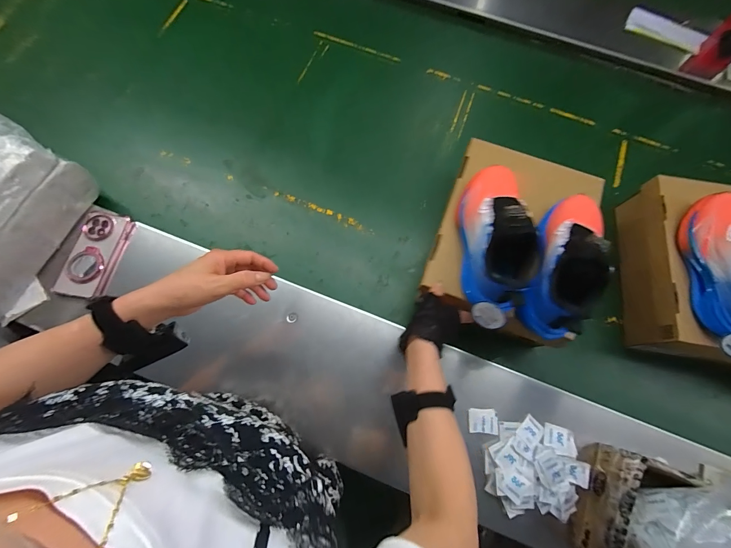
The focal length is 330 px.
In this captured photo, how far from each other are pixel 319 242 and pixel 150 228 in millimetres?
319

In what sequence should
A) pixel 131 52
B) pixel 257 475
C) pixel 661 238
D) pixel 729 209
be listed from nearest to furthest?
pixel 257 475, pixel 729 209, pixel 661 238, pixel 131 52

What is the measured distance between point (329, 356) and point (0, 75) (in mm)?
979

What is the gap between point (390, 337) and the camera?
1.850 ft

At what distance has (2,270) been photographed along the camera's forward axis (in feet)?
1.726

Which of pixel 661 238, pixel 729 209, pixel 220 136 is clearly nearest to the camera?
pixel 729 209

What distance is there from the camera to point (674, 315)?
512 mm

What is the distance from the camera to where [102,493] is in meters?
0.169

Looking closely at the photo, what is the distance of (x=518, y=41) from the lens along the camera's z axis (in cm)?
82.6

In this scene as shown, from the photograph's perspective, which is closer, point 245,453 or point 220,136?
point 245,453

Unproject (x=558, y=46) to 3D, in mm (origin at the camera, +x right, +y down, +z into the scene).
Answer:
(482, -569, 815)

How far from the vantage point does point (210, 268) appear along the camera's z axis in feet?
1.204

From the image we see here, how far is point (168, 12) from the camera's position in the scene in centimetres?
82.5

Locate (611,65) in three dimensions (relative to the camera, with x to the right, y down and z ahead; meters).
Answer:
(0.609, -0.518, 0.807)

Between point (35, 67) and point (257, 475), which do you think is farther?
point (35, 67)

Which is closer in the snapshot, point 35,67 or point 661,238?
point 661,238

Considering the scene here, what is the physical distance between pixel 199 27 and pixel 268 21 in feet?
0.573

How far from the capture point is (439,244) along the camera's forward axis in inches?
21.05

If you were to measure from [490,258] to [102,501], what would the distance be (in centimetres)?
45.0

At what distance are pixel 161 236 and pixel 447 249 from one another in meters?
0.530

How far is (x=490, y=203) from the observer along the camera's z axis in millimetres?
488

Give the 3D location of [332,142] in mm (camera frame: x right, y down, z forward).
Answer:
(-78, -312, 782)

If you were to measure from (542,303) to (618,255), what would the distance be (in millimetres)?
393
